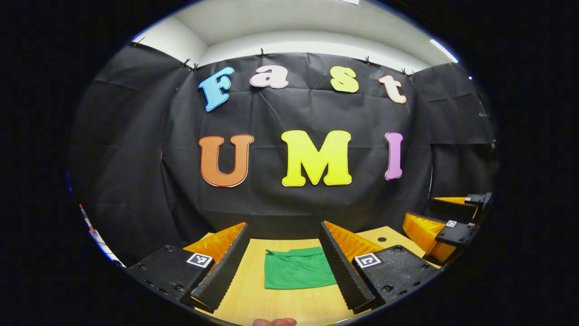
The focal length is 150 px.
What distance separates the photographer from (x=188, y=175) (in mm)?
607

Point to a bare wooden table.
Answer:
[253,299]

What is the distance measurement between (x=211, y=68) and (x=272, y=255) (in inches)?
49.07

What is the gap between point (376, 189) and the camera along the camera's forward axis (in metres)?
0.61

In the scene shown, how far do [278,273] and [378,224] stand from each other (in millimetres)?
596

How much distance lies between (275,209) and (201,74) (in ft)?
3.42

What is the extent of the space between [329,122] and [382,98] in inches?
16.21

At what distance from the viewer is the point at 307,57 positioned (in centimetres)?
64.8

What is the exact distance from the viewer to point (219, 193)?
2.005 ft

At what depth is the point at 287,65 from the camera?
0.65 meters

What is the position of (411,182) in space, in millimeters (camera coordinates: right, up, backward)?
(713, -119, -601)

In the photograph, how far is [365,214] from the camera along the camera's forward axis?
2.031 feet

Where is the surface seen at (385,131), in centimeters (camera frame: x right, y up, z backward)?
(51.2, 19.7, -61.8)

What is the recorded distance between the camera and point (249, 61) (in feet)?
2.10

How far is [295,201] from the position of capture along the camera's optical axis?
0.62 metres
